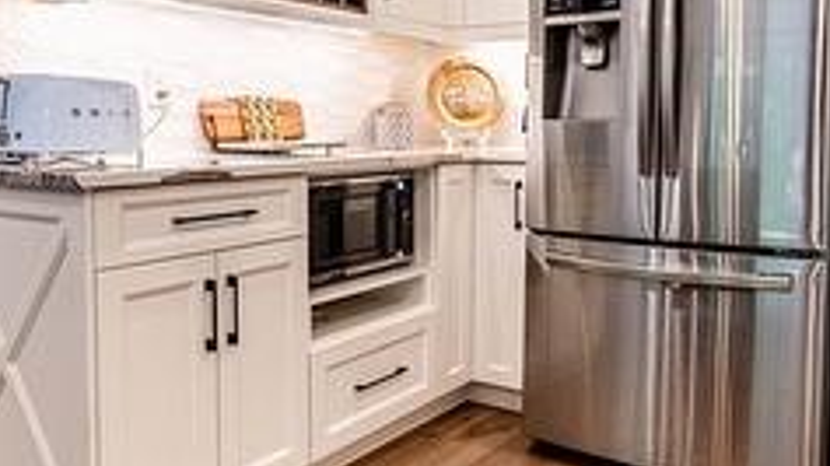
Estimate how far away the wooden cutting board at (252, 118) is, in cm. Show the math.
Edge pixels: (198, 123), (306, 121)
True size ≈ 36.6 cm
Apparent size = √((306 − 198)² + (123 − 121)²) = 108 px
Focal length ≈ 800 px
Depth = focal length × true size / apparent size = 800 × 36.6 / 108 = 271.1 cm
